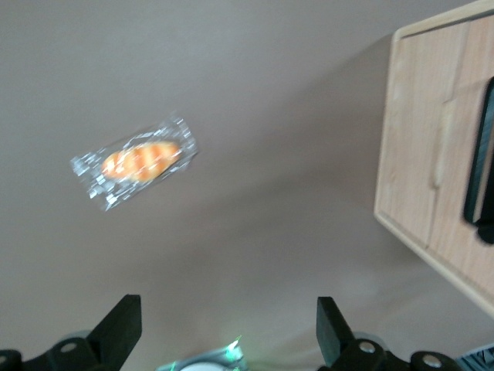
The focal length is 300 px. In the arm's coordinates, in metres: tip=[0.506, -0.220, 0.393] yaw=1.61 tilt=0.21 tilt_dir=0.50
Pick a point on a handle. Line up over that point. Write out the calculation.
Handle: at (480, 166)
Going straight down, the gripper lands at: (219, 143)
Error right in the picture ≈ 0.296 m
Error up in the picture ≈ 0.010 m (measured in the arm's xy plane; from this camera angle, the point appears below the landing spot)
Picture right, in the arm's axes = (cos(yaw), sin(yaw)) = (cos(1.61), sin(1.61)) = (-0.039, 0.999)
Picture up, in the arm's axes = (-sin(yaw), cos(yaw)) = (-0.999, -0.039)
Move = error right × picture right + error up × picture up = 0.296 × (-0.039, 0.999) + 0.010 × (-0.999, -0.039) = (-0.022, 0.295) m
Target = tip + move = (0.506, -0.220) + (-0.022, 0.295) = (0.484, 0.075) m
Distance to move = √((-0.022)² + 0.295²) = 0.296 m
Lined up to begin with (within 0.02 m)? 0.296 ≥ 0.02, so no
